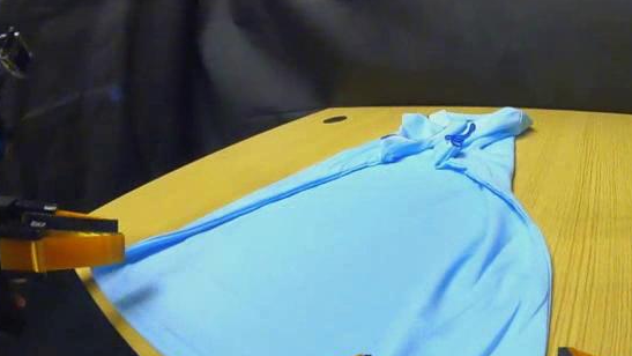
> Checking: how far is pixel (422, 289) from my camera right now? (Unit: mm) Just the number.
223
> Which object, pixel (392, 31) or pixel (607, 86), has more distance to the camera?
pixel (392, 31)
> Where along the depth axis is pixel (246, 237), counting from the camera? (Unit: mm) Just the number.
364
> Give the depth of pixel (422, 346) relative to the camera. (Unit: mm) Just the number.
178
> I need to know if pixel (151, 209) is closer than 910 millimeters to the camera. Reply YES or NO.
YES
> what is distance of pixel (585, 158) to the camera
(Unit: mm) Just the number.
353
